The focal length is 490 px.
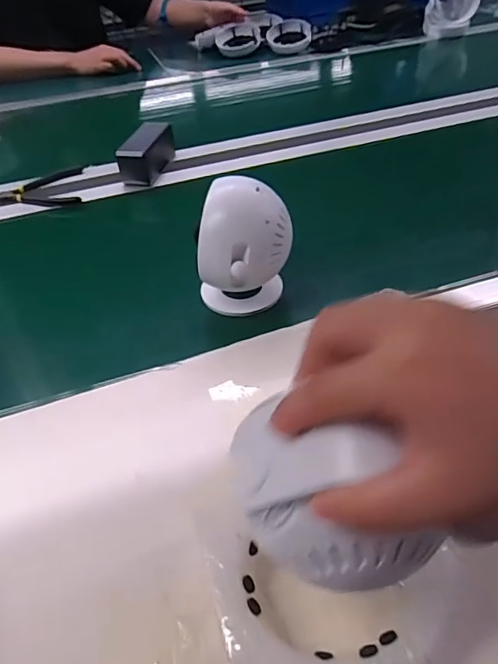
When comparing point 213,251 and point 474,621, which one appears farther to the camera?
point 213,251

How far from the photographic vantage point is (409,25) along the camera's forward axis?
1474mm

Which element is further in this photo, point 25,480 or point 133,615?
point 25,480

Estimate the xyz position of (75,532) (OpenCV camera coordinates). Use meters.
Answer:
(-0.128, 0.148, 0.359)

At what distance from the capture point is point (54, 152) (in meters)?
1.752

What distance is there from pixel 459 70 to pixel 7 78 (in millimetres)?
1261

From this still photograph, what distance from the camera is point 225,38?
1.355 m

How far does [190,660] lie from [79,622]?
0.079 metres

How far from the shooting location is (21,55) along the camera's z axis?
1.214 meters

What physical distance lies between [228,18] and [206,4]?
8.5cm

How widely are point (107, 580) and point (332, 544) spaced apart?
0.644 ft

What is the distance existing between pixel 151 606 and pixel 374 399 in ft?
0.792

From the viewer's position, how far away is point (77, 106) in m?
1.685

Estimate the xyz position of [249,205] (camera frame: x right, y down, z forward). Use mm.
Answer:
(0, -120, 467)

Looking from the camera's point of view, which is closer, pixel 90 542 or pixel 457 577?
pixel 457 577

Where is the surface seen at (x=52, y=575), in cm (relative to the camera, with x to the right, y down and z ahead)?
(-13.6, 16.9, 33.7)

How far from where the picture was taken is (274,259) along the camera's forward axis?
0.489 metres

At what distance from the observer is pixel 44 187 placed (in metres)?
0.788

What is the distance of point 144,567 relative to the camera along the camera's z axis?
1.103 ft

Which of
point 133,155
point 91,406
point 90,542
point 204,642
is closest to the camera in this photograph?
point 204,642

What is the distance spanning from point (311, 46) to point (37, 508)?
136.4 cm

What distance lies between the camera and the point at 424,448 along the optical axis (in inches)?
6.46

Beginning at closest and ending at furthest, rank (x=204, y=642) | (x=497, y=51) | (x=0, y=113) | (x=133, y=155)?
(x=204, y=642) < (x=133, y=155) < (x=0, y=113) < (x=497, y=51)
